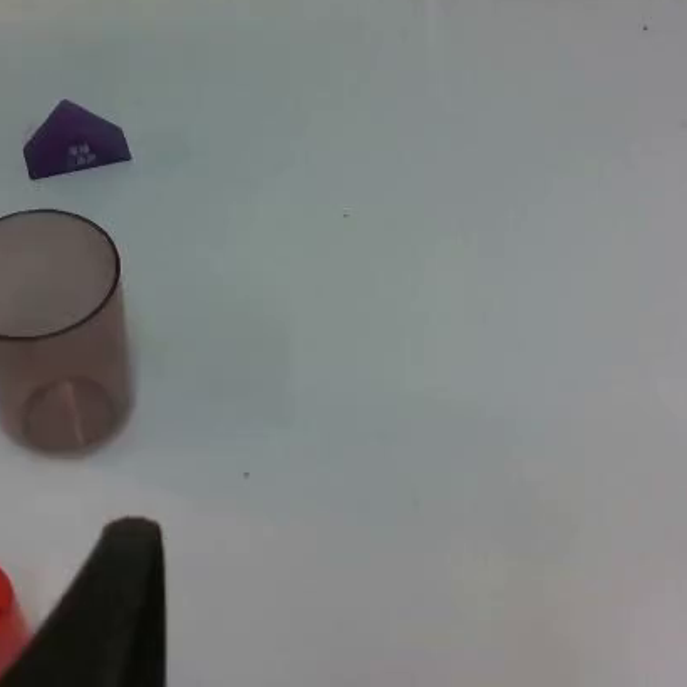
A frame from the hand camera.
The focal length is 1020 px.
**In the actual world, the translucent round cup at (32, 284) is how far from the purple block at (72, 141)? Measure in inches.**
Measured in 3D, the distance from the translucent round cup at (32, 284) to the purple block at (72, 141) is 6.0 in.

**Longest side of the purple block at (72, 141) — how long? Measure in inches.**
Taking its longest dimension, the purple block at (72, 141) measures about 2.1 in.

**Depth to the translucent round cup at (32, 284), please. Measure in inches.**
The z-distance from the camera to the translucent round cup at (32, 284) is 17.7 in.

**Find the distance between the purple block at (72, 141) and the camera. Measure in inches.**
Looking through the camera, the purple block at (72, 141) is about 22.7 in away.

